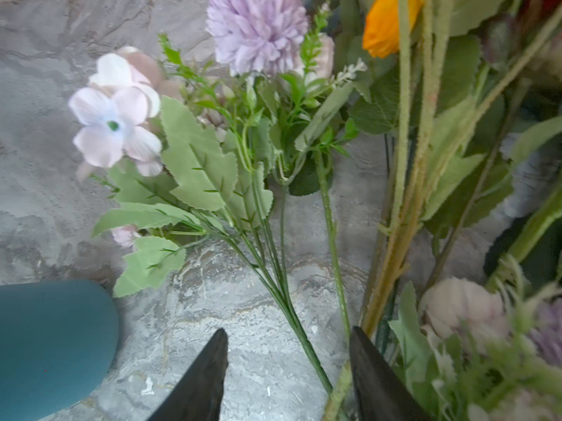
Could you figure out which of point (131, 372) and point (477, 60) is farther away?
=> Point (131, 372), by depth.
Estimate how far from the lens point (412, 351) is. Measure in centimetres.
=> About 13.1 cm.
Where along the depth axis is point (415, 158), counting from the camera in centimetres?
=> Approximately 12.1 cm.
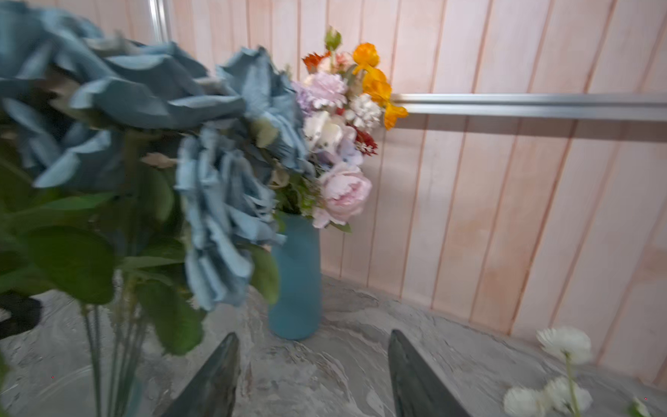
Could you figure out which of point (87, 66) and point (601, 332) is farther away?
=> Point (601, 332), by depth.
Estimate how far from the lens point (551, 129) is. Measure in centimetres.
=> About 42.0 cm.
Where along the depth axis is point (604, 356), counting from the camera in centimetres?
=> Approximately 46.9 cm.
